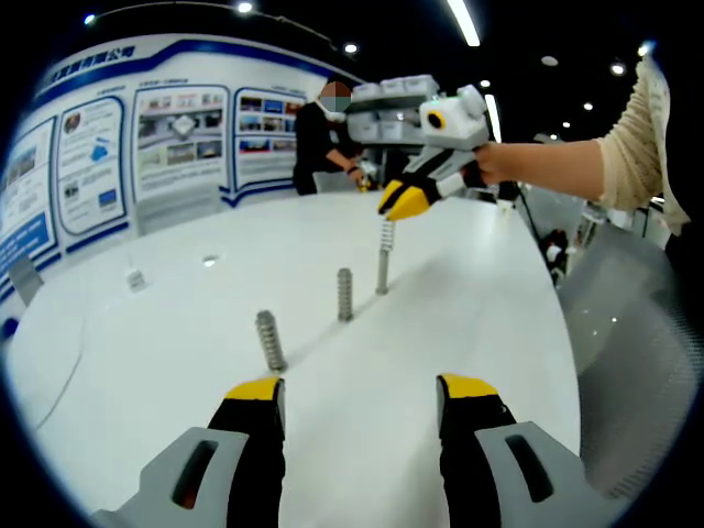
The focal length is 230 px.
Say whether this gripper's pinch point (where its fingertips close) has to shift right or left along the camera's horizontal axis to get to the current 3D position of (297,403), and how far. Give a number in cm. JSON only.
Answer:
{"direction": "left", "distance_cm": 4.7}

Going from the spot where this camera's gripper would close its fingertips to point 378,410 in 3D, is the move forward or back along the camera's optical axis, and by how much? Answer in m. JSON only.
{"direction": "forward", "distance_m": 0.032}

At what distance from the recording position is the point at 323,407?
0.15 metres

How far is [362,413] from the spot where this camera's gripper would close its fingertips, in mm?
55

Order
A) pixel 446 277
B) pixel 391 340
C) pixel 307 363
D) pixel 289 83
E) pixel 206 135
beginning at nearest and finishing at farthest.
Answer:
pixel 307 363 < pixel 391 340 < pixel 446 277 < pixel 206 135 < pixel 289 83

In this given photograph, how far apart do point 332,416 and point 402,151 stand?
2649mm

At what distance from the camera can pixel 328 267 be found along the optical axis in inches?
14.69

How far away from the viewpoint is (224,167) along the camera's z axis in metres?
1.77

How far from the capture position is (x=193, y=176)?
1.54m

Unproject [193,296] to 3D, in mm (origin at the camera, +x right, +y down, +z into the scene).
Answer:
(-235, 39, 277)

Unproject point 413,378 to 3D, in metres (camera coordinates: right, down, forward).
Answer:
(0.047, 0.090, 0.174)

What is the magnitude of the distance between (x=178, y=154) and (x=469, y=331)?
7.216ft

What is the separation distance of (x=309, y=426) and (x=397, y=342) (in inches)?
4.57

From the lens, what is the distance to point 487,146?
237 millimetres

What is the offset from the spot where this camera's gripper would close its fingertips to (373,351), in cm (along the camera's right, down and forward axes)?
(1.3, 1.7, 9.0)

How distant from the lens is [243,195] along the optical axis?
2039mm

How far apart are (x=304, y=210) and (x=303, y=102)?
221.8 cm

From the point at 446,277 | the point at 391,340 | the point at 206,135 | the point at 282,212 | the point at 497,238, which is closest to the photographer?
the point at 391,340

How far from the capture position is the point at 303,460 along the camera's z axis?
10.8cm

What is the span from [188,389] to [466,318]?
29.6 cm

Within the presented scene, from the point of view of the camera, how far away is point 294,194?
252.6 cm

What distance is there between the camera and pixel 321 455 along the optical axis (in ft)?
0.37

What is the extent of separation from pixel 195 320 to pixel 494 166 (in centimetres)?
43.0

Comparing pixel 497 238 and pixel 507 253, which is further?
pixel 497 238

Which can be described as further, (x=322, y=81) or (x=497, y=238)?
(x=322, y=81)

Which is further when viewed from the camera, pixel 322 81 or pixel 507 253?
pixel 322 81

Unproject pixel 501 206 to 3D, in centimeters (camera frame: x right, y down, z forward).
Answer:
(64.6, -28.1, 86.9)
